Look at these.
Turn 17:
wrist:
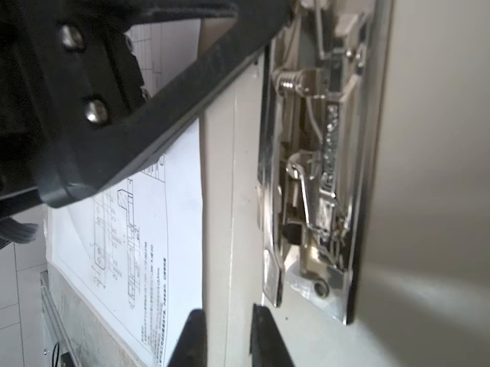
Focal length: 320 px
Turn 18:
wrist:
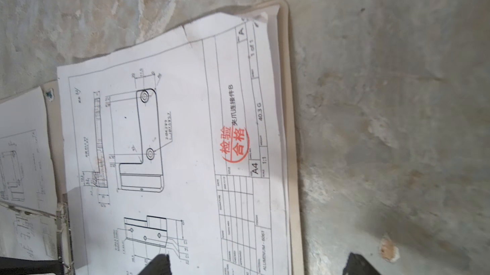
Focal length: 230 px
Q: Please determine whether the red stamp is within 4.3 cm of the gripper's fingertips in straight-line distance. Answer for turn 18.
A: No.
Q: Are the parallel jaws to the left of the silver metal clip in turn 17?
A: Yes.
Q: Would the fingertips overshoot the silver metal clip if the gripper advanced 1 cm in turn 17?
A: No.
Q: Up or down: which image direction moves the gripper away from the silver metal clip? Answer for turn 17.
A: down
